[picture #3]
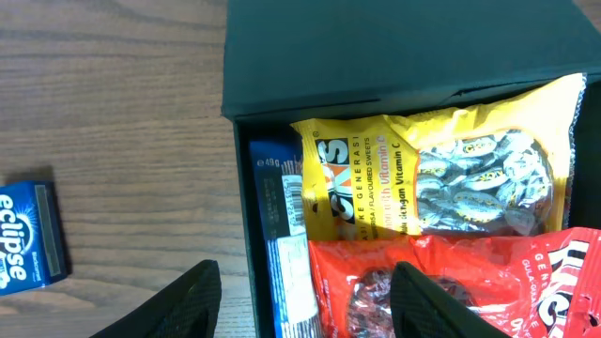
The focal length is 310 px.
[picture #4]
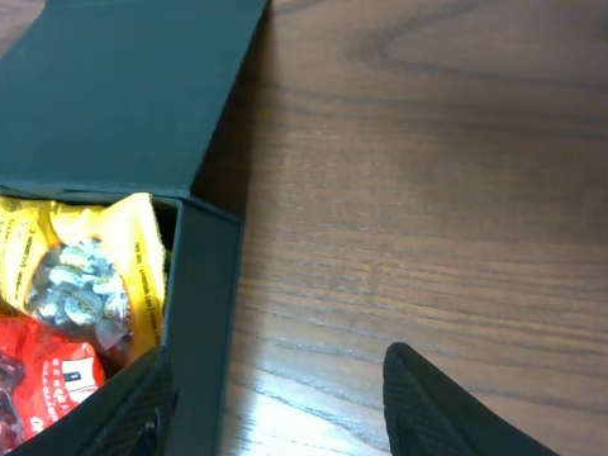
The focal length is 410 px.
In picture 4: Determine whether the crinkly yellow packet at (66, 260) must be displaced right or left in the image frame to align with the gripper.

right

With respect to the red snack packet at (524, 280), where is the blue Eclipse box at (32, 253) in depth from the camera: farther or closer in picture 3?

farther

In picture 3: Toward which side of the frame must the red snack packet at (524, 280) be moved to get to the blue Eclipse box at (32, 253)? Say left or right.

left

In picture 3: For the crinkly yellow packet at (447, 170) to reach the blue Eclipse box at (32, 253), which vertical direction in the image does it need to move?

down

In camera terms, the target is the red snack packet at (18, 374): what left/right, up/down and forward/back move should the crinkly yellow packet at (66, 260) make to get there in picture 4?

17 mm to the left, 60 mm down, 20 mm back

